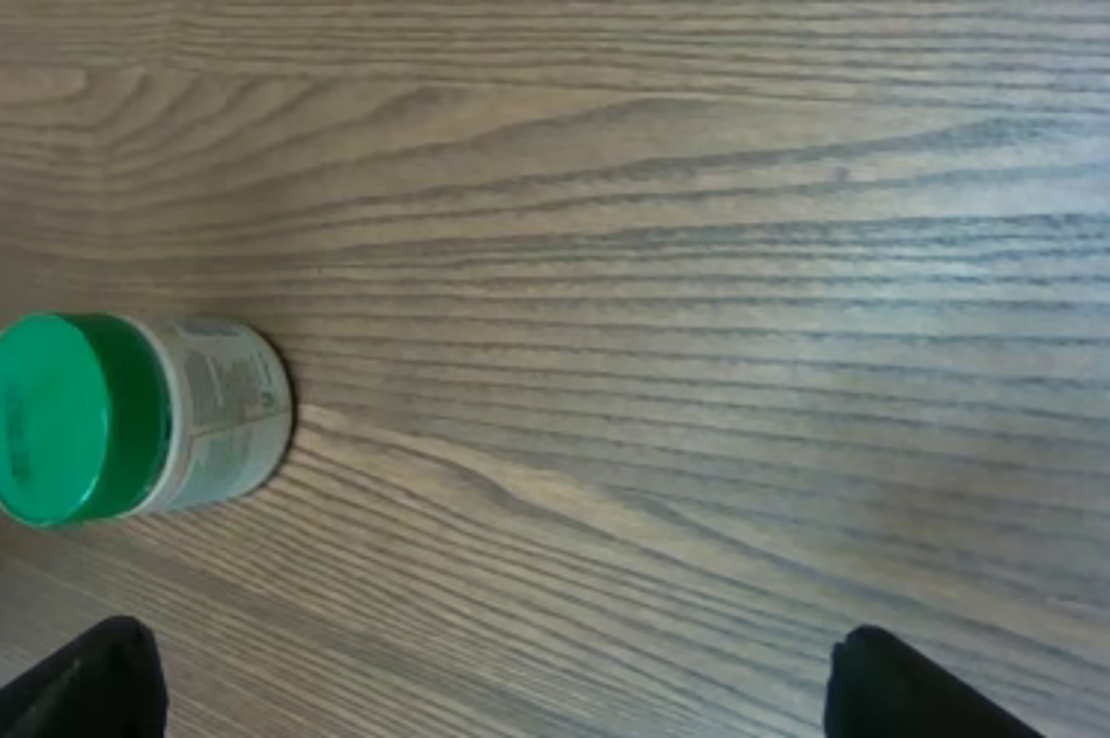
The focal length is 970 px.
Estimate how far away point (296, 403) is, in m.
0.357
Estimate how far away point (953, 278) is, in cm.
25.4
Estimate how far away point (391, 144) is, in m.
0.342
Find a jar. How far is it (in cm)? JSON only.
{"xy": [132, 406], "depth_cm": 28.7}
